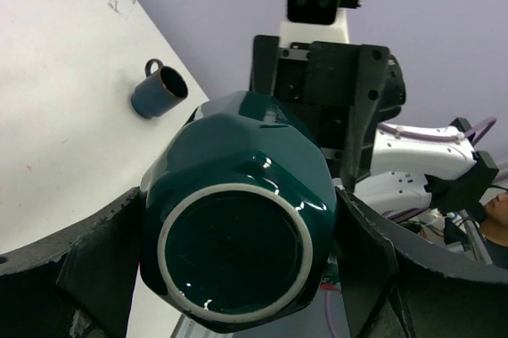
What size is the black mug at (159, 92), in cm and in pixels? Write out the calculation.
Physical span ≈ 9.4 cm
Opposite edges: (147, 118), (172, 68)
Span in the image = √((172 - 147)² + (118 - 68)²) = 56 px
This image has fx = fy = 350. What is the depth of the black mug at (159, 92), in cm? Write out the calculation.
Distance from the camera = focal length · physical span / span in the image = 350 · 9.4 / 56 = 58.8 cm
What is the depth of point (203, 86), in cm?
85.7
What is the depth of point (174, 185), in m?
0.102
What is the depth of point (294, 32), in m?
0.288
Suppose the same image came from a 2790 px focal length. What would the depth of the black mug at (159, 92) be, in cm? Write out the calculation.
Distance from the camera = focal length · physical span / span in the image = 2790 · 9.4 / 56 = 468.3 cm
